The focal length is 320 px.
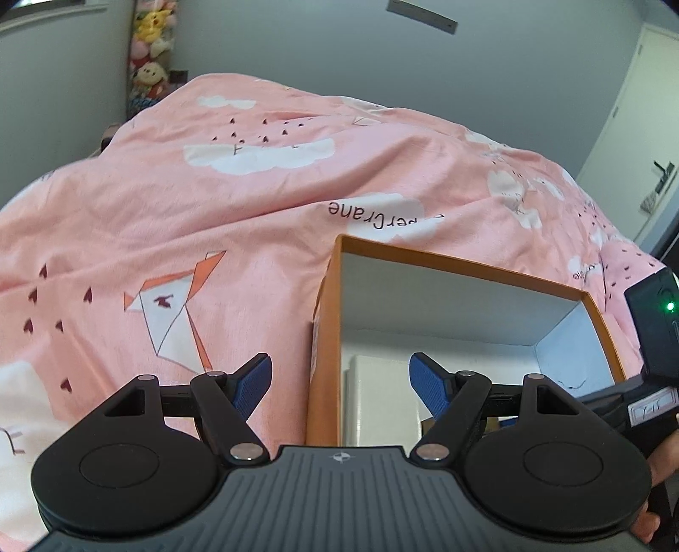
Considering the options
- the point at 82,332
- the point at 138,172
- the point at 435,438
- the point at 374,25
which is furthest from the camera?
the point at 374,25

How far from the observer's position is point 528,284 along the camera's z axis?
0.244m

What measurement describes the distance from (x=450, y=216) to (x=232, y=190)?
0.268 metres

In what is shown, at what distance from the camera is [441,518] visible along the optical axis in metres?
0.041

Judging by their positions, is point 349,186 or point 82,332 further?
point 349,186

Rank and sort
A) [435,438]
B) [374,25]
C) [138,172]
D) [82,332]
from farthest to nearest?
[374,25]
[138,172]
[82,332]
[435,438]

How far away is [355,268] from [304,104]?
1.551 ft

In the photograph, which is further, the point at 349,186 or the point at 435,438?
the point at 349,186

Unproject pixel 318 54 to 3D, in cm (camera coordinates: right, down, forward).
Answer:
(-10.1, -93.3, 102.5)

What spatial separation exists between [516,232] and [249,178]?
36.9 cm

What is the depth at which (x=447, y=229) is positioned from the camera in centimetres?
37.8

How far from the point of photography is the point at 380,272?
0.232 m

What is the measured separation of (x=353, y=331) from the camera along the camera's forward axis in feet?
0.886

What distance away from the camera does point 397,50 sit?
1.010 metres

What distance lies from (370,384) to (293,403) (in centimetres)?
6.2

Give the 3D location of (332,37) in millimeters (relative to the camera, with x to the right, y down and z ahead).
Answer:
(-45, -984, 971)

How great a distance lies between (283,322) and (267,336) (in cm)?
1.9

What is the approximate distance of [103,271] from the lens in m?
0.215

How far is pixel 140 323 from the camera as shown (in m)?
0.210

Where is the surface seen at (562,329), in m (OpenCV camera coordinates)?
(0.237, 0.048, 0.280)

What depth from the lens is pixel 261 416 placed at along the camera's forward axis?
20.8 centimetres

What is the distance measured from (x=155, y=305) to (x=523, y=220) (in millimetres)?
493

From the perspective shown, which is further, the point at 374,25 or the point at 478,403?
the point at 374,25
